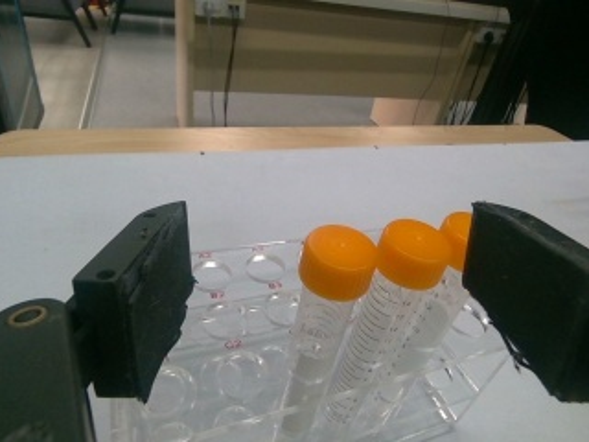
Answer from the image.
Which object lies further away from the lens, the tubes at pixel <339, 284> or the spot at <175, 365>?
=> the spot at <175, 365>
Figure out whether the spot at <28, 247> or the spot at <275, 116> is nearer the camera.
=> the spot at <28, 247>
whether the spot at <503, 120> is farther from the viewer than the spot at <249, 196>
Return a boolean.
=> true
